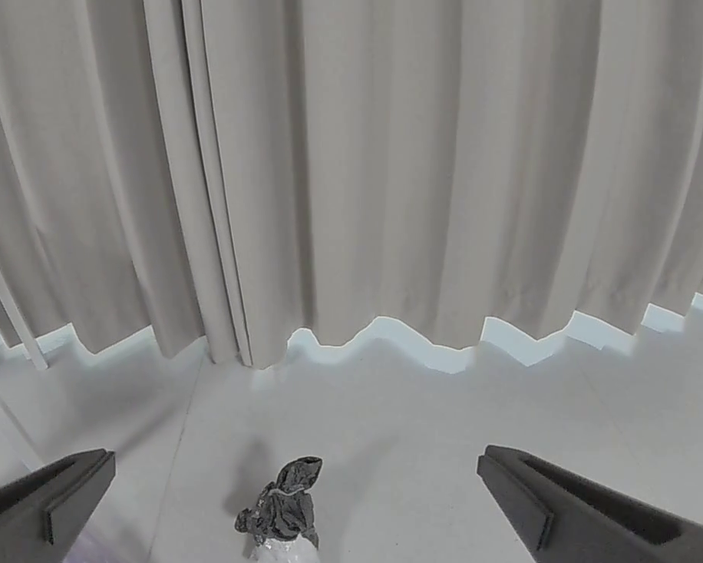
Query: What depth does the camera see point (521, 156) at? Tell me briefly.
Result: The depth of point (521, 156) is 61.6 centimeters.
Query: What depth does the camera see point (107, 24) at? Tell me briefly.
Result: The depth of point (107, 24) is 45.3 centimeters.
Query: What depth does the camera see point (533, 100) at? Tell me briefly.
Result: The depth of point (533, 100) is 56.9 centimeters.
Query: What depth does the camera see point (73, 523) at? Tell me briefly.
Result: The depth of point (73, 523) is 6.3 centimeters.
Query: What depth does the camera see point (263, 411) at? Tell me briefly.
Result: The depth of point (263, 411) is 70.7 centimeters.
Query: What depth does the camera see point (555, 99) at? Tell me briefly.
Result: The depth of point (555, 99) is 57.5 centimeters.
